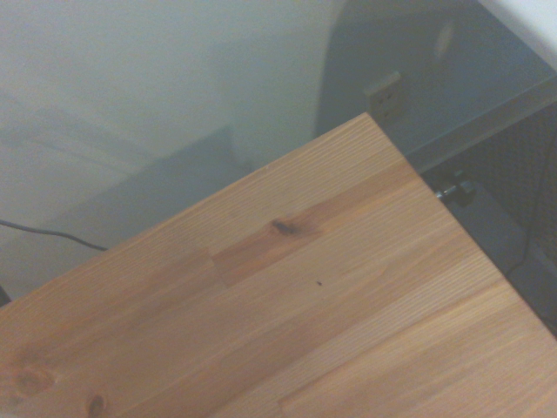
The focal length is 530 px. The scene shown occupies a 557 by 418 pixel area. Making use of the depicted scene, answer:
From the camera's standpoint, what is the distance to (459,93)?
1107mm

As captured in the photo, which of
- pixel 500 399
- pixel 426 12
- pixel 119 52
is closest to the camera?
pixel 500 399

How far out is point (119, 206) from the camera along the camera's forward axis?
899mm

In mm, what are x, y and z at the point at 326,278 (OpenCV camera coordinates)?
(39, 49, 404)

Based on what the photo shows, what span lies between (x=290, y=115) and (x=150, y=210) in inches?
11.84

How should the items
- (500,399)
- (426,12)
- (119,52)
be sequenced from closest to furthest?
(500,399) < (119,52) < (426,12)

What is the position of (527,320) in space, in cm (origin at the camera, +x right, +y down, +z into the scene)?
(17.2, 7.2, 36.4)

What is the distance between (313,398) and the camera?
365 millimetres

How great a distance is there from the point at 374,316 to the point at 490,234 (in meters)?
0.913

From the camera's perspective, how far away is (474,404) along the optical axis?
1.132 ft

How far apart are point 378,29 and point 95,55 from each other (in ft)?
1.443

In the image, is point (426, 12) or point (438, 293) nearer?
point (438, 293)

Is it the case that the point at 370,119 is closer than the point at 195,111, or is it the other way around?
the point at 370,119

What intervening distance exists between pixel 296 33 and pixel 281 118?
170 mm

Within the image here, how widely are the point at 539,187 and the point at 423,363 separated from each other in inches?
39.81

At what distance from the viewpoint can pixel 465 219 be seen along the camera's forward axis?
1226mm

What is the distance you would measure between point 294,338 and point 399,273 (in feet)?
0.301

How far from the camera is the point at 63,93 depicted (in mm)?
675

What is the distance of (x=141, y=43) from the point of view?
2.191 ft

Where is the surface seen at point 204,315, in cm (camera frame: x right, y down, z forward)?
(-5.6, 7.8, 40.8)

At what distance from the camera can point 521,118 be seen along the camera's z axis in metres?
1.314

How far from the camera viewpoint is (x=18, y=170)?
73.9cm
